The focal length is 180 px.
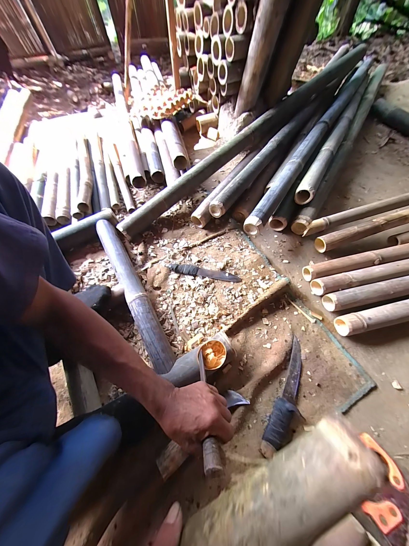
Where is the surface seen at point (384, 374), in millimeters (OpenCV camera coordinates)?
(492, 276, 505)

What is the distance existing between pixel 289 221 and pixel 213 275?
0.384 m

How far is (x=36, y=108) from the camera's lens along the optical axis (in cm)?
164.8

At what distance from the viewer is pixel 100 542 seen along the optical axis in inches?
14.59

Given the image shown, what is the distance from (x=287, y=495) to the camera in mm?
192

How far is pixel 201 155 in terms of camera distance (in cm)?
100.2

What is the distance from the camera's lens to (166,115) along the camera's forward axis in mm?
912

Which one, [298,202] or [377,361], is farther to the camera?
[298,202]

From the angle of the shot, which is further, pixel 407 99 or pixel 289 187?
pixel 407 99

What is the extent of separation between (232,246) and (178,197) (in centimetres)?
30.2

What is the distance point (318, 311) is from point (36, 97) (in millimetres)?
2812

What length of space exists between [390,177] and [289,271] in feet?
2.386

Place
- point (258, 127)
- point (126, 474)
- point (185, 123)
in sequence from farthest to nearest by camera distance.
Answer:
point (185, 123) > point (258, 127) > point (126, 474)

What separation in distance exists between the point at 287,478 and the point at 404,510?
39.2 cm

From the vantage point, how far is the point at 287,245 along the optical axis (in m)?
0.719

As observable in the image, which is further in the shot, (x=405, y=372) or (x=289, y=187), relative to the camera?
(x=289, y=187)

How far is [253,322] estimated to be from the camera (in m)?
0.584

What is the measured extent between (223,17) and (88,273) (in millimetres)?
1096

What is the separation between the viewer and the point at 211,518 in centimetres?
20.5

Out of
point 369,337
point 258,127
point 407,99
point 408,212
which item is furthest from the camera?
point 407,99

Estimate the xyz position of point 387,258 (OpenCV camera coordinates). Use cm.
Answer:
(61.5, -5.0, 62.0)

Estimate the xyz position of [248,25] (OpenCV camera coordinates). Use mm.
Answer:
(157, -893, 668)

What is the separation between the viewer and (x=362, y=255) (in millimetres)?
628
